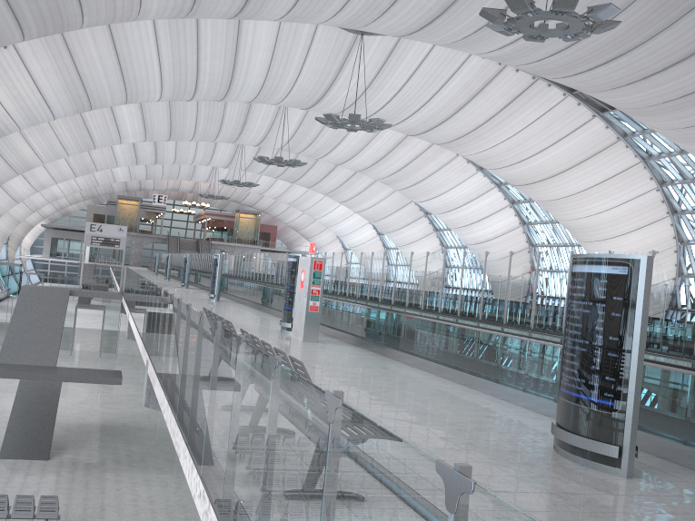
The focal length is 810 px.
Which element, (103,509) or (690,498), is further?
(103,509)

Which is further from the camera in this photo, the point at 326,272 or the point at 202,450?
the point at 326,272

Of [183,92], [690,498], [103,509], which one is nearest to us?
[690,498]

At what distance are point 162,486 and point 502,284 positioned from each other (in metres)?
12.9

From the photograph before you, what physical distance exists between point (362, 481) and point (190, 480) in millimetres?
4072

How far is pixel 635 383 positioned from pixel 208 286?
123 ft

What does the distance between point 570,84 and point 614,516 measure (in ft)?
115

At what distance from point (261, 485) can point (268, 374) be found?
0.49 m

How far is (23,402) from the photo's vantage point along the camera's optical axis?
27.0m

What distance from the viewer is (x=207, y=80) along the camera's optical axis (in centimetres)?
4533

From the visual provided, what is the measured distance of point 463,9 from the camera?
30.9 metres

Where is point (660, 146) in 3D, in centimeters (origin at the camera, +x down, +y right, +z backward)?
(-652, 1792, -4666)

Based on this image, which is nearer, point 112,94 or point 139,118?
point 112,94

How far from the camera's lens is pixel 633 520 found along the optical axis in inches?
216

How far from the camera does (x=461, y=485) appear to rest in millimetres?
1703

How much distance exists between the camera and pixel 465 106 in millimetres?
47868

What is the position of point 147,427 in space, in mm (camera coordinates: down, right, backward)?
(6359, -7626, -30486)

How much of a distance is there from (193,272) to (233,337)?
47.1 metres

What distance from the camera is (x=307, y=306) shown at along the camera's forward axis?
17139 mm

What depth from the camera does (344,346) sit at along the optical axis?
16966mm

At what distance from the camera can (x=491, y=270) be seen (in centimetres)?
1520

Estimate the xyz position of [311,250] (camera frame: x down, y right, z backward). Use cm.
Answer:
(-23, -80, -1775)

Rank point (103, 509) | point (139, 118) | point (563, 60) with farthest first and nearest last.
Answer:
point (139, 118) → point (563, 60) → point (103, 509)
